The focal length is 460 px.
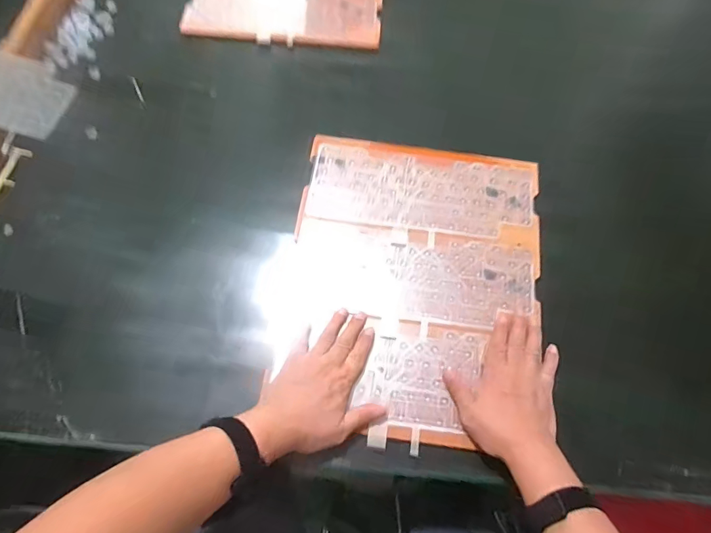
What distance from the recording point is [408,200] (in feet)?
1.987

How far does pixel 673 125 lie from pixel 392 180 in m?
0.758

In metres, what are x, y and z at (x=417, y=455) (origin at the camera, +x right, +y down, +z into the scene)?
(0.068, 0.203, 0.489)

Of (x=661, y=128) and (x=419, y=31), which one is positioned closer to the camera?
(x=661, y=128)

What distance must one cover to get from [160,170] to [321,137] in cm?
23.3

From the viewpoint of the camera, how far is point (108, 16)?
0.744 meters

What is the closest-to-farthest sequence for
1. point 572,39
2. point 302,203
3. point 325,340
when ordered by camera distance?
point 325,340
point 302,203
point 572,39

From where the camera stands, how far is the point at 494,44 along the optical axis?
1.165 metres

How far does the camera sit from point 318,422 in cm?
45.9

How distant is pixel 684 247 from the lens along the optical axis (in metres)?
0.944

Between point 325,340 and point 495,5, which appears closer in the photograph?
point 325,340

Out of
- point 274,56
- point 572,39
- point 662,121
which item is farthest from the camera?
point 572,39

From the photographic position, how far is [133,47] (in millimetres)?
711

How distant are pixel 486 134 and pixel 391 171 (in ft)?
2.351

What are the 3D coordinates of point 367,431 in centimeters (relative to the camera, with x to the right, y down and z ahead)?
(1.3, 18.0, 49.5)

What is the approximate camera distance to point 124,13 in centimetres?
74.1

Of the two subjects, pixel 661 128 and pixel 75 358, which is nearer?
pixel 75 358

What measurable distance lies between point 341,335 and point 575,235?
857mm

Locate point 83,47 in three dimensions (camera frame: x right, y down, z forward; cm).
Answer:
(-42.8, -34.5, 72.5)

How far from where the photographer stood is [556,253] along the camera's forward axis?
1.176 meters

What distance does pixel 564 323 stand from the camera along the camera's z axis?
1.136 meters

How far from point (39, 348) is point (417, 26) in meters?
1.071

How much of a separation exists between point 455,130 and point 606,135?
14.53 inches
